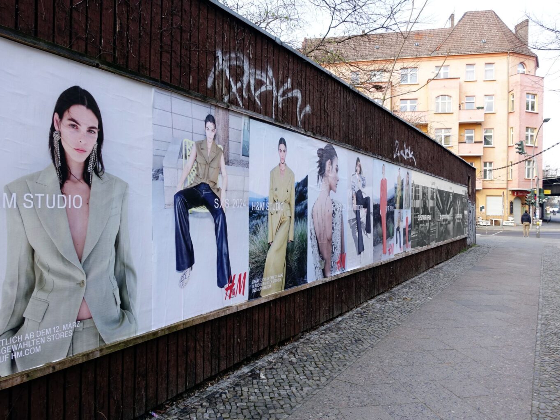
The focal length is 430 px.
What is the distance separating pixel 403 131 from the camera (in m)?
10.6

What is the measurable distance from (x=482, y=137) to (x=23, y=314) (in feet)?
158

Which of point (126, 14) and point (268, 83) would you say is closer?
point (126, 14)

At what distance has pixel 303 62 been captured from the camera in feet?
19.5

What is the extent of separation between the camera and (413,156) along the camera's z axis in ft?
37.8

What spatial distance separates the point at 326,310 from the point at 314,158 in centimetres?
234

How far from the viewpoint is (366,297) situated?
26.8ft

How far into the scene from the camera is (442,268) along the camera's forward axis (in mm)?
13163

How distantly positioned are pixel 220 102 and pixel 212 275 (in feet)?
5.55

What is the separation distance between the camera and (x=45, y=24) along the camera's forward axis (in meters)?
2.61

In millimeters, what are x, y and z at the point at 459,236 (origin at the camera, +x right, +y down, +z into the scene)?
(7443, 1081, 17818)

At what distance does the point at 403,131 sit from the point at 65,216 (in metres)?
9.26

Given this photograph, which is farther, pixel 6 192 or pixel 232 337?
pixel 232 337

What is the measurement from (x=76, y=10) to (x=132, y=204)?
136cm

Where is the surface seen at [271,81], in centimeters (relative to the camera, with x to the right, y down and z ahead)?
(-10, -154, 514)

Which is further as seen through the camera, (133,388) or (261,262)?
(261,262)

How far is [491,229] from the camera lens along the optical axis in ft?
127

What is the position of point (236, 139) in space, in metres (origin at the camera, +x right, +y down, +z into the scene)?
(-0.45, -0.74, 4.48)

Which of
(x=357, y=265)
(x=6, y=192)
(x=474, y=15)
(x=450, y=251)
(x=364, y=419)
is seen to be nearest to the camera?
(x=6, y=192)

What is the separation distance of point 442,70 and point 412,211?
39.7 meters

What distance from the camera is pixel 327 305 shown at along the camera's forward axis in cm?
660

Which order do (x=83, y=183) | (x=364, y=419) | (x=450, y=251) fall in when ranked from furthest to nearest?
1. (x=450, y=251)
2. (x=364, y=419)
3. (x=83, y=183)

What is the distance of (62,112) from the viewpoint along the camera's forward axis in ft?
8.83
